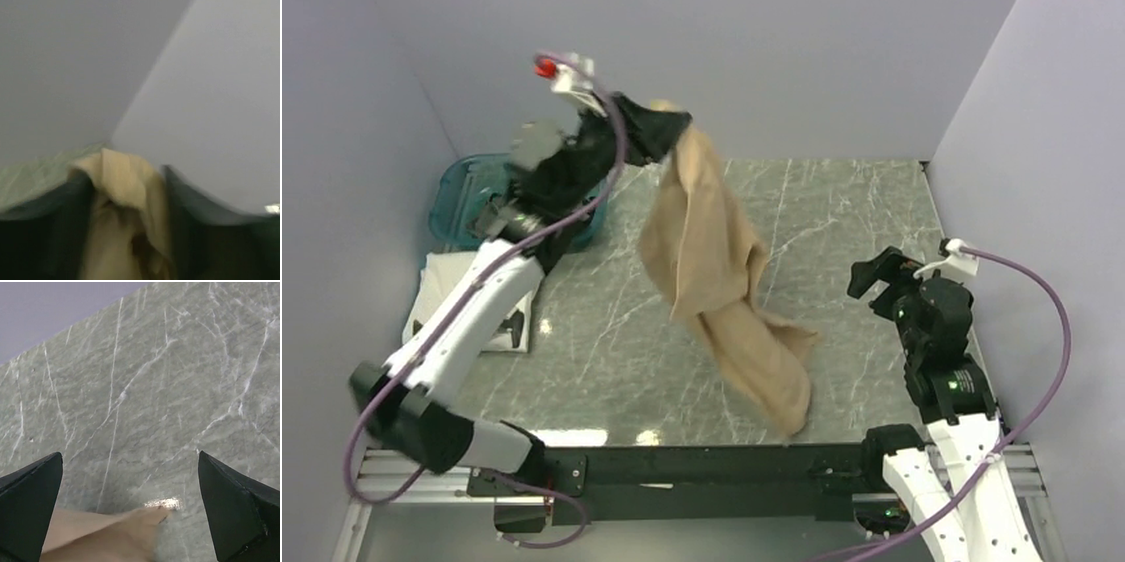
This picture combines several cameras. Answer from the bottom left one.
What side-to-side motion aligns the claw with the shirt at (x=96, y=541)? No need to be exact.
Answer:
Left: 2 inches
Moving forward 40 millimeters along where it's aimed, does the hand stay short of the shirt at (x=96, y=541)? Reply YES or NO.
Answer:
NO
